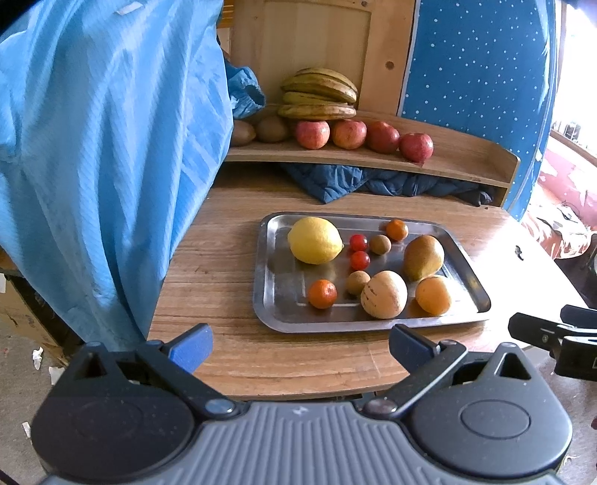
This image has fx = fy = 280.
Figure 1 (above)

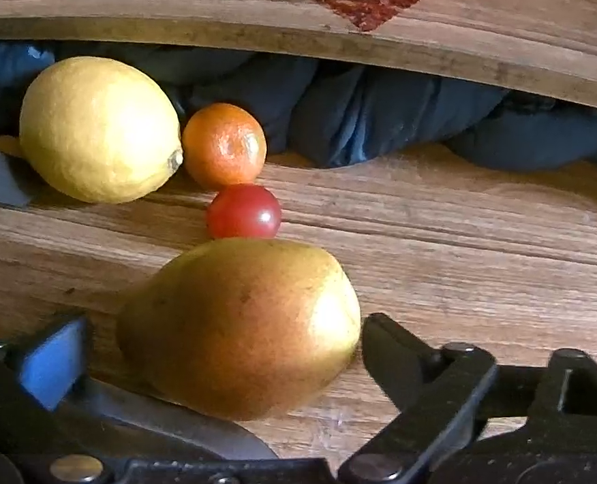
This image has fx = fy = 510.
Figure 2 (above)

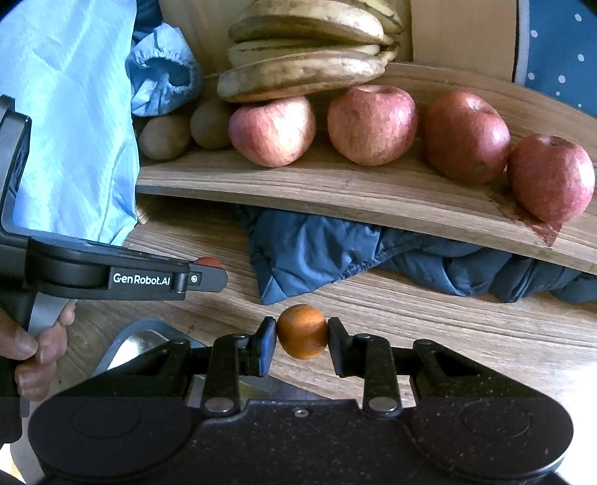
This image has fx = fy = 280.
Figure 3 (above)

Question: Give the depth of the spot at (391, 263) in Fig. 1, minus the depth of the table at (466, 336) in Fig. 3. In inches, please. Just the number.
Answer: 7.4

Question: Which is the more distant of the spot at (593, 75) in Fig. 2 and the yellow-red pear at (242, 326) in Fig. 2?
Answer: spot at (593, 75) in Fig. 2

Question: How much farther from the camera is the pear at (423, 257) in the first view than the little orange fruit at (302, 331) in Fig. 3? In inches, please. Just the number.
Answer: 7.0

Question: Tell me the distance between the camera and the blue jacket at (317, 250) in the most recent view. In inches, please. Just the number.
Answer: 7.8

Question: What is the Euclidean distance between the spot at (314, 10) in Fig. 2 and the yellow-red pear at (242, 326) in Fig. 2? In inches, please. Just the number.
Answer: 4.1

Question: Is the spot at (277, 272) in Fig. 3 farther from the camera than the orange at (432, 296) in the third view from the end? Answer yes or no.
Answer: No

